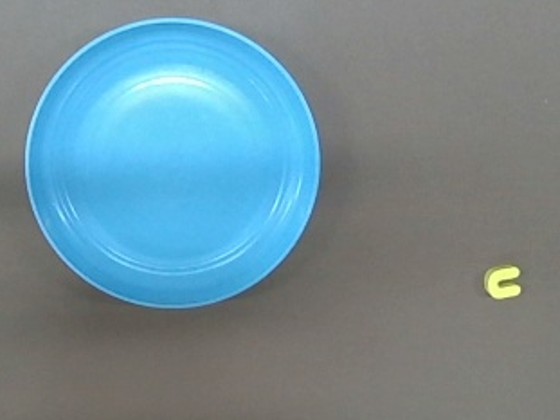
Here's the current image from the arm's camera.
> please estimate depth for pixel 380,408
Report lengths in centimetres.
55.4 cm from the camera.
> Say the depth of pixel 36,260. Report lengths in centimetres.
48.1 cm.
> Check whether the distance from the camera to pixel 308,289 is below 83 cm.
yes
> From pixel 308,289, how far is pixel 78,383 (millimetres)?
Approximately 185 mm.
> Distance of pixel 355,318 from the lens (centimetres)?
It's 53.3 cm away.
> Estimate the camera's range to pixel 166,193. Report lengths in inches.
About 18.9 in.
